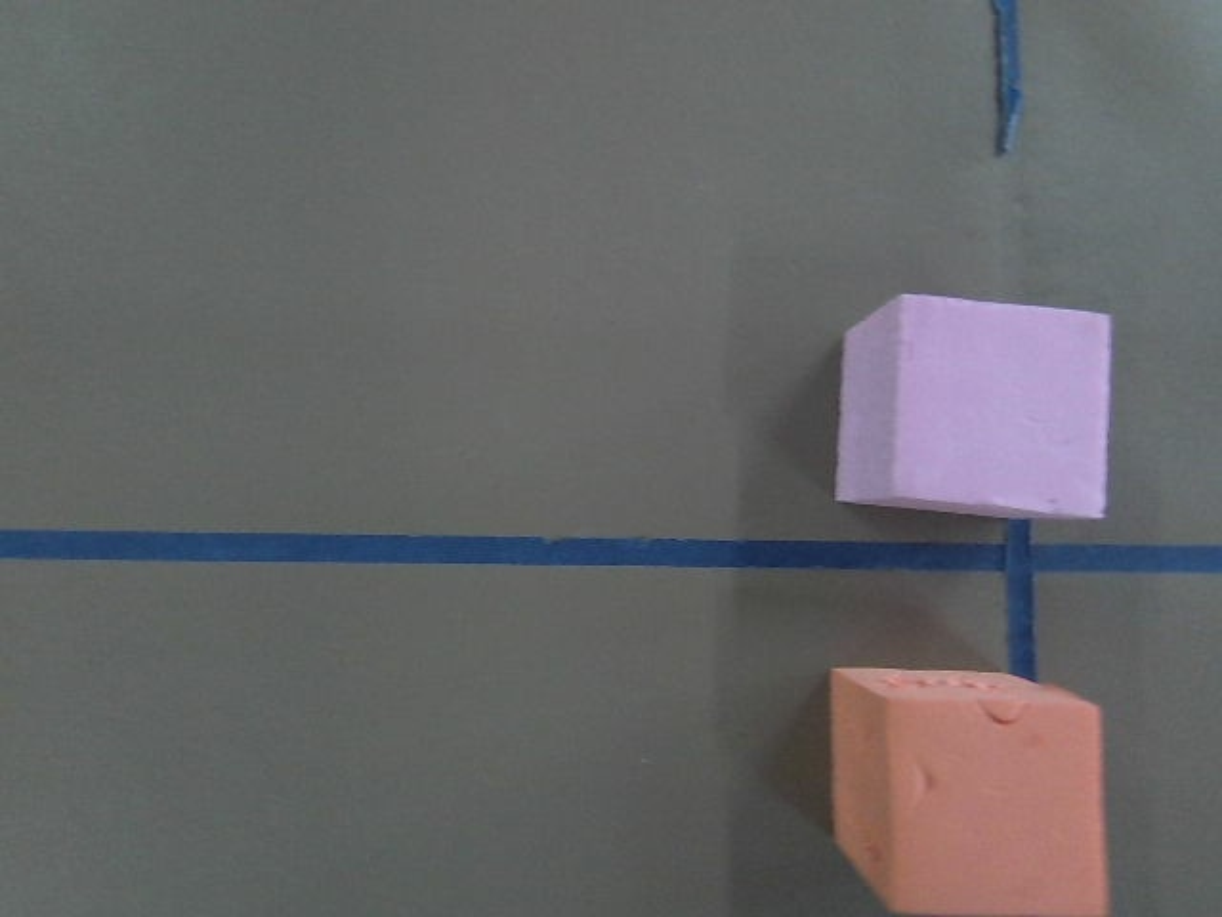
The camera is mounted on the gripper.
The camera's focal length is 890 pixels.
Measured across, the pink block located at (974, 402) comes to 8cm.
